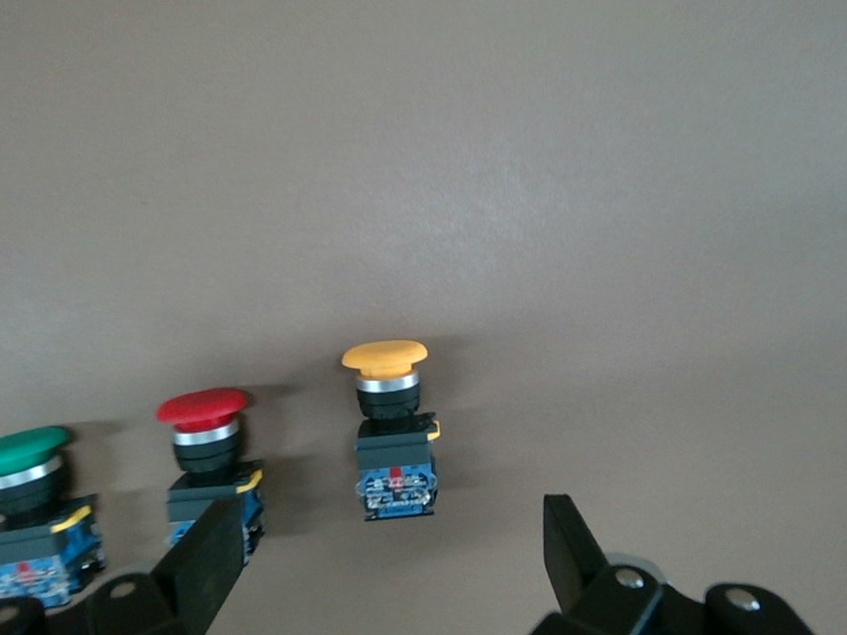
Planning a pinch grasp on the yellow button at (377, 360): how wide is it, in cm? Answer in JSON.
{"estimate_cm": 1.9}
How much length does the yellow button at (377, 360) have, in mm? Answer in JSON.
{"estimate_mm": 37}
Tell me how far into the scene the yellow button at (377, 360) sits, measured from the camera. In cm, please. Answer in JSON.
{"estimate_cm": 23.4}
